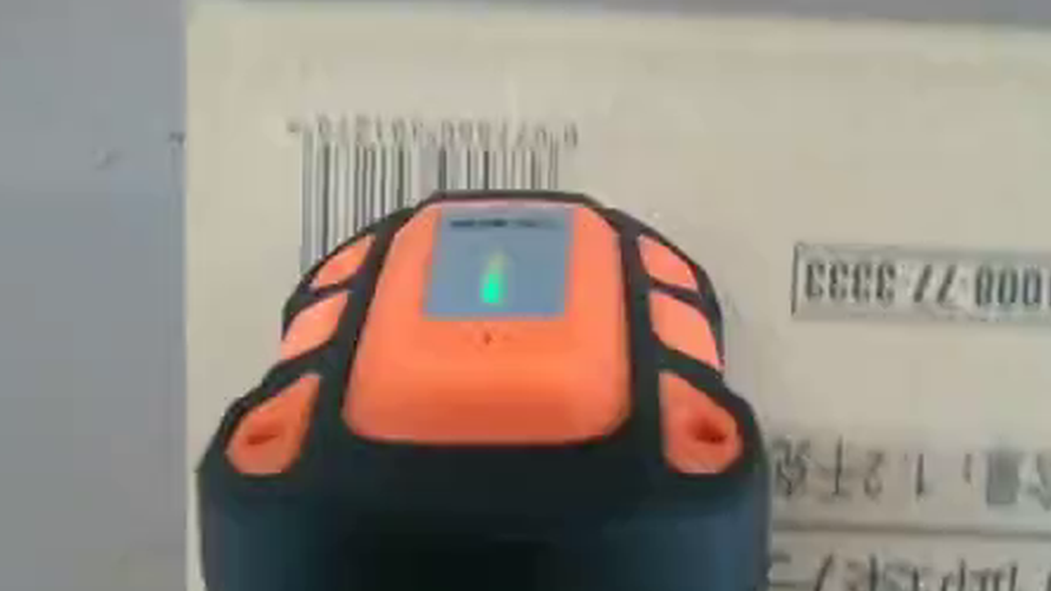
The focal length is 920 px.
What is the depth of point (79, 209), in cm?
42.1
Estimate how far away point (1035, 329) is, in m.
0.182
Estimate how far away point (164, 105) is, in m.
0.416
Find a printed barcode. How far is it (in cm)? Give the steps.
Position in the image: (367, 166)
Endpoints: (303, 193), (567, 174)
Span in the image = sqrt((567 - 303)^2 + (193 - 174)^2) = 265 px
Physical span: about 5.4 cm
Depth = focal length * physical span / span in the image = 920 * 5.4 / 265 = 18.7 cm
